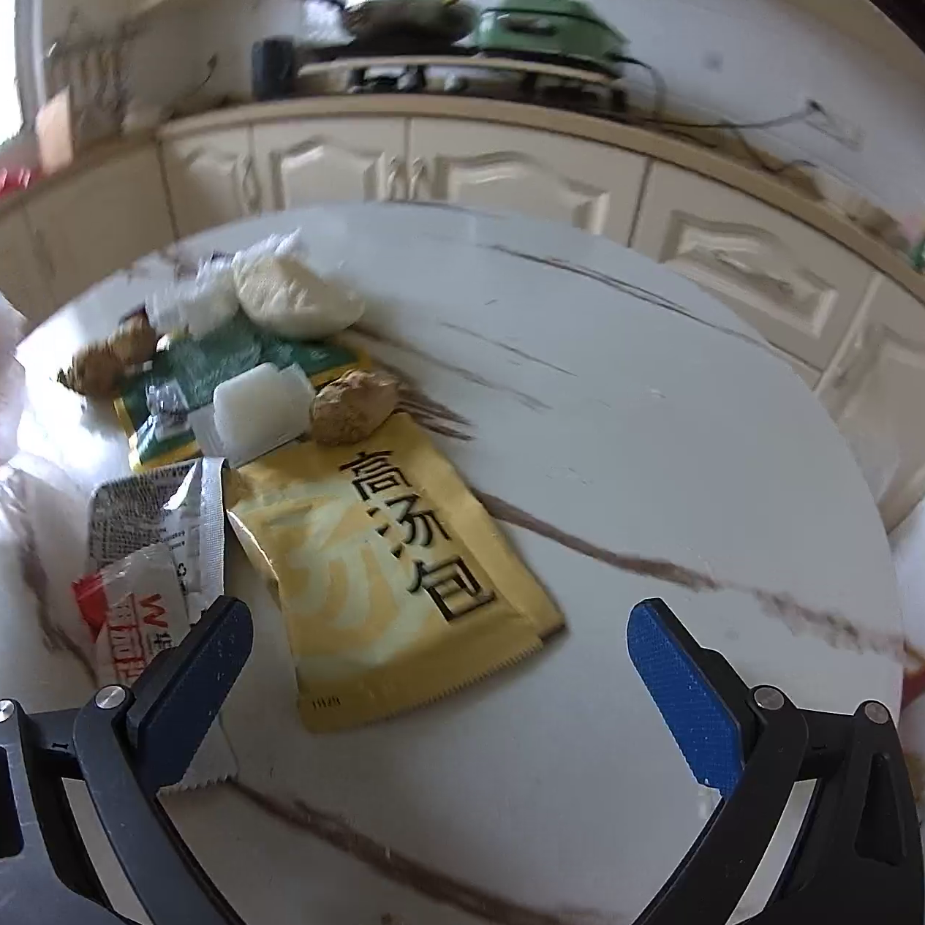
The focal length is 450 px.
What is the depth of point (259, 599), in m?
0.131
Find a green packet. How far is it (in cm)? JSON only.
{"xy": [154, 404], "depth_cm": 17.3}
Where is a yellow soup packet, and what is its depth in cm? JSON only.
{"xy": [406, 595], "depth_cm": 13.1}
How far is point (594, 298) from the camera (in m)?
0.266
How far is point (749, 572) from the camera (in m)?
0.141
